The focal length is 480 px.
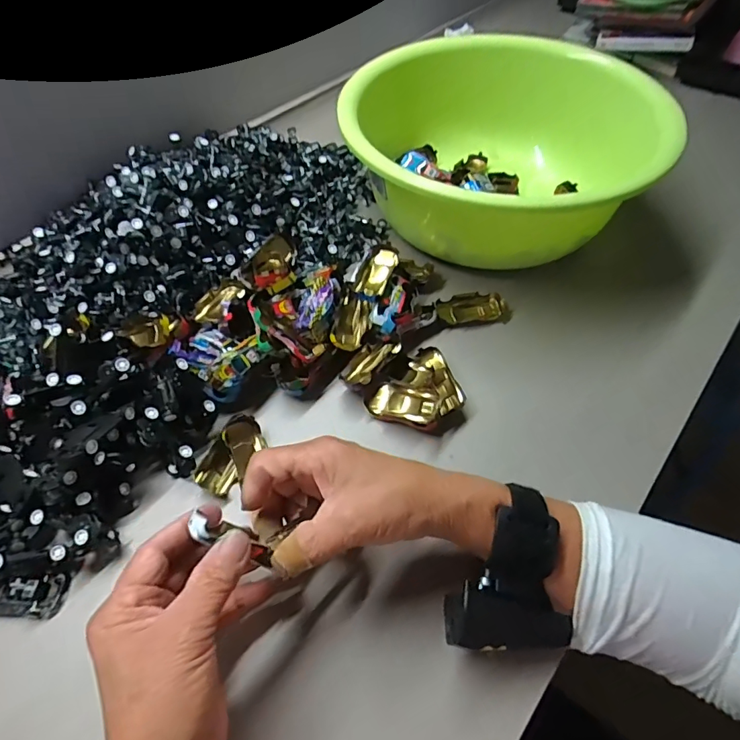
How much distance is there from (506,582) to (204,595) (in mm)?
169

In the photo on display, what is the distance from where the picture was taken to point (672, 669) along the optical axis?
0.925 feet

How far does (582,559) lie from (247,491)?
20.1 cm

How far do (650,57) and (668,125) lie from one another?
18.85 inches

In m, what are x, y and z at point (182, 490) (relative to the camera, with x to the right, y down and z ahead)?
(-0.145, 0.093, 0.371)

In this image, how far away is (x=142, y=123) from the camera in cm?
58.8

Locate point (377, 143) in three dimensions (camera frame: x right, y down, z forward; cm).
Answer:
(0.9, -27.8, 58.9)

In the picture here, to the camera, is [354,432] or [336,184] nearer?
[354,432]

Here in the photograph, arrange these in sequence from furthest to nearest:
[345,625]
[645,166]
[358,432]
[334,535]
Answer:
[645,166] → [358,432] → [345,625] → [334,535]

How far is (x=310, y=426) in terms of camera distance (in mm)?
403

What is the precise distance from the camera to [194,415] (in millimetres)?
391

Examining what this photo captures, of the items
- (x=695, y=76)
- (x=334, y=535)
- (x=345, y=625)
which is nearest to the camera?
(x=334, y=535)

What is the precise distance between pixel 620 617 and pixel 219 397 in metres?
0.31

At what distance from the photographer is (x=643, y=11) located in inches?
28.38

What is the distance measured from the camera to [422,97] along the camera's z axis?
57.2cm

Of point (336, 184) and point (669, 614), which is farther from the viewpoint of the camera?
point (336, 184)

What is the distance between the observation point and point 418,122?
0.60m

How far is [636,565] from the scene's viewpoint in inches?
11.00

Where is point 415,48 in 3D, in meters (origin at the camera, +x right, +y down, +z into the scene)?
(0.050, -0.347, 0.519)

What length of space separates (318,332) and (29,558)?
26.1 cm

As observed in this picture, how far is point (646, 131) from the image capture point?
47.3 cm

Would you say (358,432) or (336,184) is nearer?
(358,432)

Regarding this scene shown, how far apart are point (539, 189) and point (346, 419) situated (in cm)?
35.6
